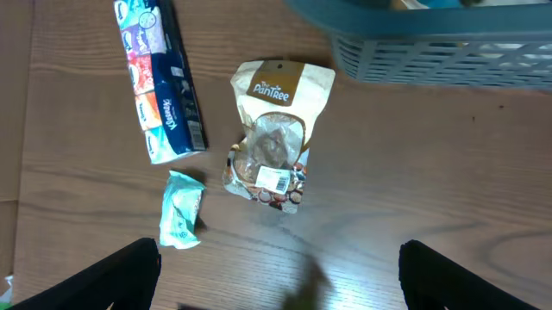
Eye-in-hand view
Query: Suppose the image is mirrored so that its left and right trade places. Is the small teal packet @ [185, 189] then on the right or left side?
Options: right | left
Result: right
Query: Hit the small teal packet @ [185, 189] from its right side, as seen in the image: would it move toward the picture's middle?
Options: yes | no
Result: no
